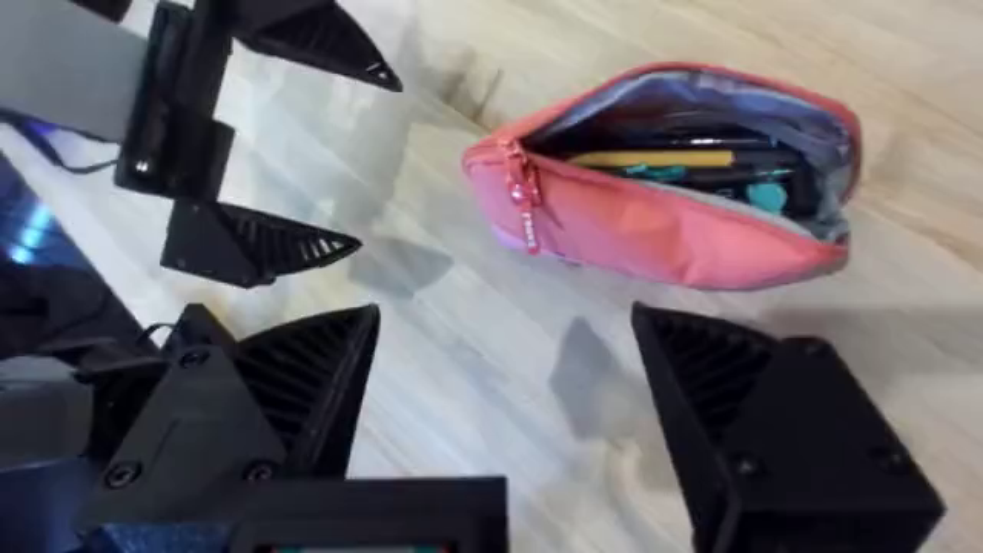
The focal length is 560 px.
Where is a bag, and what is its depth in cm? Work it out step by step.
Location: (675, 231)
Endpoints: (474, 144), (851, 197)
Size in the image = sqrt((851 - 474)^2 + (197 - 144)^2) = 381 px
Actual size ≈ 21.5 cm
Depth = focal length * actual size / size in the image = 560 * 21.5 / 381 = 31.6 cm
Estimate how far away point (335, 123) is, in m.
0.493
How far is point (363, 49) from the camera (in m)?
0.327
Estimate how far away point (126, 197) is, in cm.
60.0
